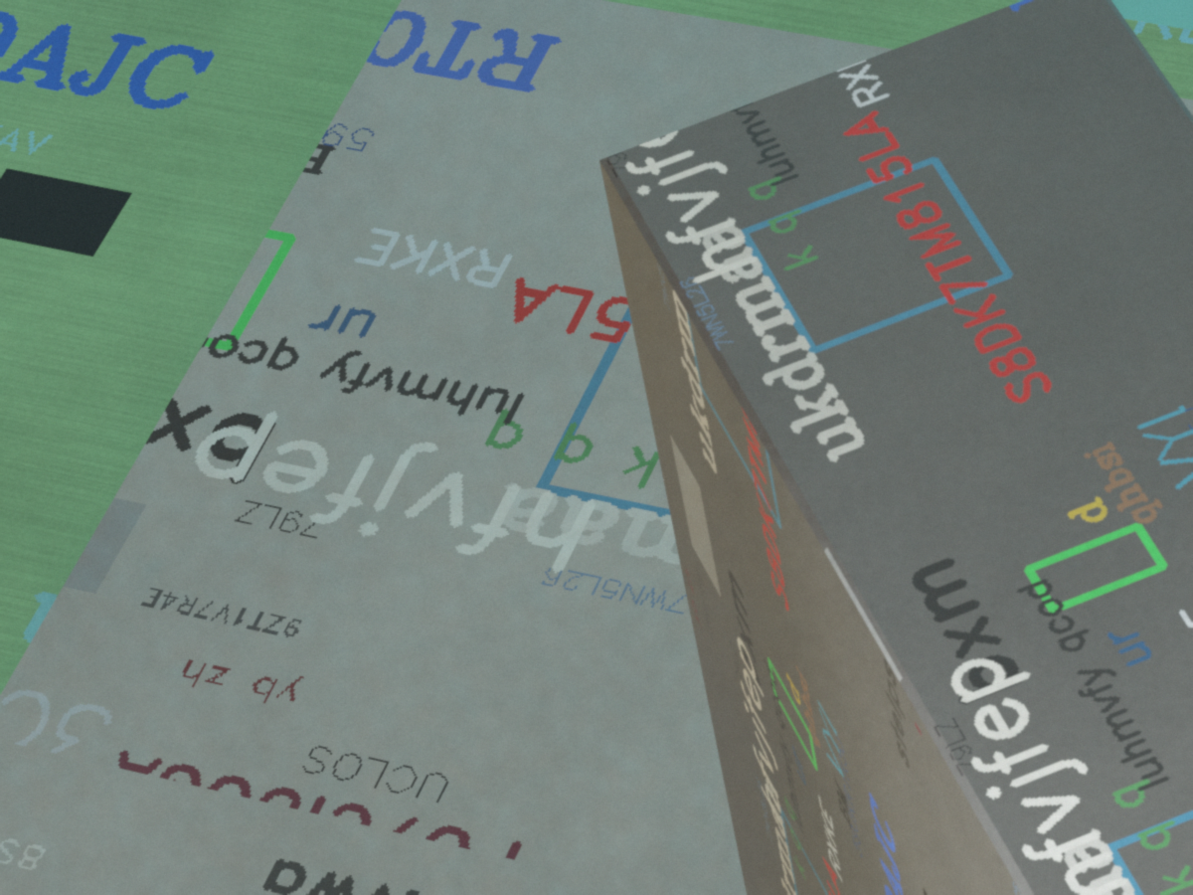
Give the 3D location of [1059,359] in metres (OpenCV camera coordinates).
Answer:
(0.046, -0.009, 0.522)

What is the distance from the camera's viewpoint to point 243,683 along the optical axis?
0.760 meters

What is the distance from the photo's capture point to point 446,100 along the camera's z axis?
83.6 cm

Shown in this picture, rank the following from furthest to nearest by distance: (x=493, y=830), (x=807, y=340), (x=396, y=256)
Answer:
1. (x=396, y=256)
2. (x=493, y=830)
3. (x=807, y=340)

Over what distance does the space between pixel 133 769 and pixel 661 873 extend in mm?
81

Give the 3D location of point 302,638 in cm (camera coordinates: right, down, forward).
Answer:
(-4.3, 2.8, 76.4)

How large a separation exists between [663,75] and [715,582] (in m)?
0.263

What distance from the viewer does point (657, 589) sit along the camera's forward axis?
76.1cm

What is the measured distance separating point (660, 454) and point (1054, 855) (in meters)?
0.115

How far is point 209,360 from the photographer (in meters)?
0.805

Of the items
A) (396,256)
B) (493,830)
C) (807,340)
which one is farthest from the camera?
(396,256)

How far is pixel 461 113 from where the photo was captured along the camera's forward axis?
0.834 metres

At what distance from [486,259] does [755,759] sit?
22.3cm

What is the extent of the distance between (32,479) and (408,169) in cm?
7.8

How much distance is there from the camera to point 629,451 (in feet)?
2.558

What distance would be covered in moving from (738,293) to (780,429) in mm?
20

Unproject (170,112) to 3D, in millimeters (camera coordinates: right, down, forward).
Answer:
(-70, -55, 859)

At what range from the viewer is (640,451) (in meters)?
0.779

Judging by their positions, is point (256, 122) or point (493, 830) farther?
point (256, 122)

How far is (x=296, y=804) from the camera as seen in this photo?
2.439ft

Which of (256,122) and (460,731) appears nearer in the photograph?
(460,731)

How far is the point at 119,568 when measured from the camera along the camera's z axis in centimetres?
77.9

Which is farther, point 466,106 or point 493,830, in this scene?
point 466,106
